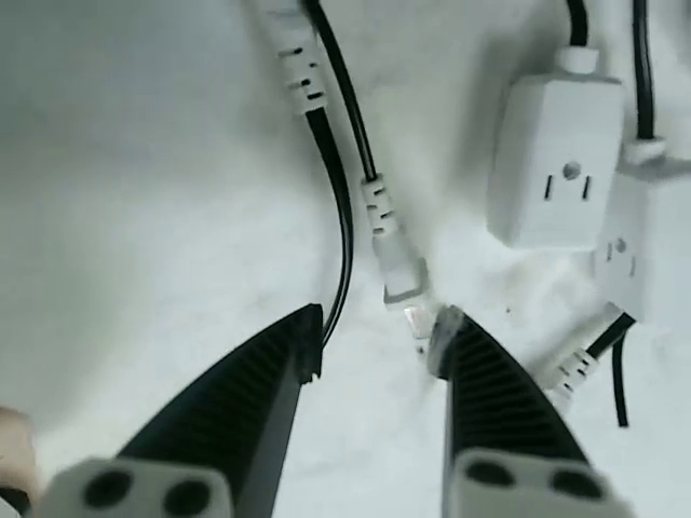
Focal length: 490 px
Looking through the camera, the white two-prong plug seen at x=403, y=282 is about 15.5 cm away.
From where the picture was taken, the spot at x=352, y=82 is about 13.7 cm away.
Between the spot at x=674, y=490 and the white outlet socket seen at x=556, y=162, the one more in the foreground is the white outlet socket seen at x=556, y=162.
Between the spot at x=674, y=490 and the white outlet socket seen at x=556, y=162, the distance is 19.7 cm.
The distance between the lens and the spot at x=611, y=335 is 18.0 cm.
The depth of the spot at x=407, y=116 is 14.3 cm.
The segment joining the spot at x=366, y=69 and the white two-prong plug seen at x=403, y=282 has a length of 6.4 cm.
